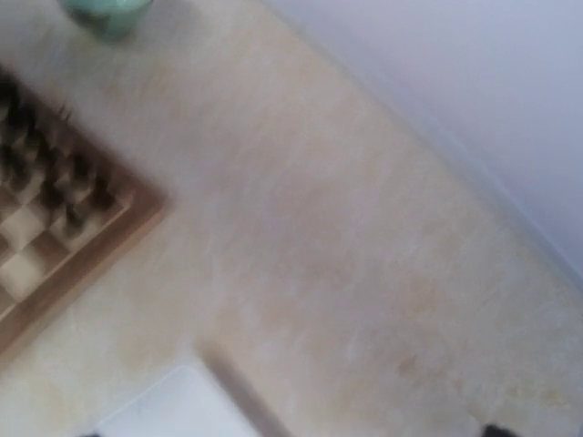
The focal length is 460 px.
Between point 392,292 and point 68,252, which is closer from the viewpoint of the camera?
point 68,252

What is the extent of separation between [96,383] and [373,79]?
485 millimetres

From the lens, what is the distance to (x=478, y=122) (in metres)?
0.52

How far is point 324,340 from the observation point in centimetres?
38.1

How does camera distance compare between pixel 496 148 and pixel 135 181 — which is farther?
pixel 496 148

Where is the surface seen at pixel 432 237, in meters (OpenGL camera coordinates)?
(0.151, -0.019, -0.471)

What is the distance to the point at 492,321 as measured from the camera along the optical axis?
1.429 ft

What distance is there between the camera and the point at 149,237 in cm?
39.0

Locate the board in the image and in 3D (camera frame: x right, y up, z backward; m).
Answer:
[55,247], at (-0.179, -0.022, -0.337)

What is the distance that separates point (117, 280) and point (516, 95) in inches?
17.42

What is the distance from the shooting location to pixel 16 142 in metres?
0.38

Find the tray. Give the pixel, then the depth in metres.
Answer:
[174,411], 0.321 metres

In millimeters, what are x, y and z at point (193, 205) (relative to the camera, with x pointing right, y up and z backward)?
(-85, 12, -418)

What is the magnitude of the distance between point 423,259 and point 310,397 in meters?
0.18

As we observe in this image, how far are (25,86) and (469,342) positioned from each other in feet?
1.69

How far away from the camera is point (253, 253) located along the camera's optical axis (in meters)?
0.41

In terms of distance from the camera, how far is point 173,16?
0.56 metres

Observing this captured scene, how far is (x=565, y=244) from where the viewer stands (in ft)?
1.67

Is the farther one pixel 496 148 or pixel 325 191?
pixel 496 148
